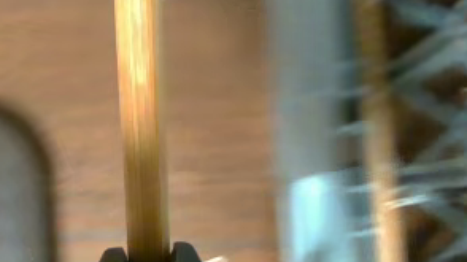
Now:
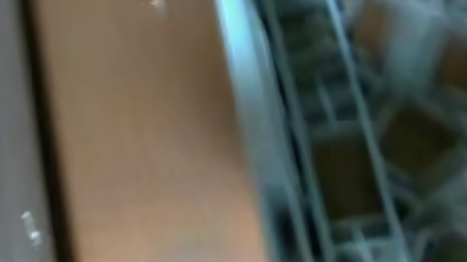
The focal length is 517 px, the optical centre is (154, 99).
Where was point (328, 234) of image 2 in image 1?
out of view
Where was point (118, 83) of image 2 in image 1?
out of view
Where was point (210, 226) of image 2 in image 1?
out of view
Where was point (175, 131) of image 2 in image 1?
out of view
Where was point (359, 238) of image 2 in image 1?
out of view
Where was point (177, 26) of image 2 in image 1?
out of view
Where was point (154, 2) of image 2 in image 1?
out of view
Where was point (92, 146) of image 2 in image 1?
out of view
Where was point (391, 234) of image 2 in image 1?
out of view
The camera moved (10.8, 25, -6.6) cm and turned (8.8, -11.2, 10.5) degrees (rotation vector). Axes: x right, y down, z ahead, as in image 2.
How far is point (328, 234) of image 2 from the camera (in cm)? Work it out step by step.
Match in image 1: out of view, so can't triangulate
Depth: about 20.9 cm
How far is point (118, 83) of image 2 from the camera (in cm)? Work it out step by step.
Match in image 1: out of view, so can't triangulate
Depth: about 28.4 cm
